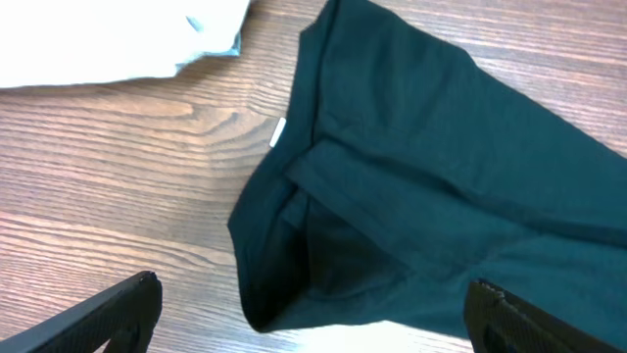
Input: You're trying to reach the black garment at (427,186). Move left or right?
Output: The black garment at (427,186)? right.
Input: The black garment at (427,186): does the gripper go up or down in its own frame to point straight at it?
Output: Go down.
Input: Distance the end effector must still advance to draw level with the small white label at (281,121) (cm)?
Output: Something like 20.1 centimetres.
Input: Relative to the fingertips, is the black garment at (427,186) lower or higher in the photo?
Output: The black garment at (427,186) is higher in the photo.
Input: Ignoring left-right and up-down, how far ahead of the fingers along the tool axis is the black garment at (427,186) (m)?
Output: 0.172 metres from the fingertips.
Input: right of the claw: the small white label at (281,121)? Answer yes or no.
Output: no
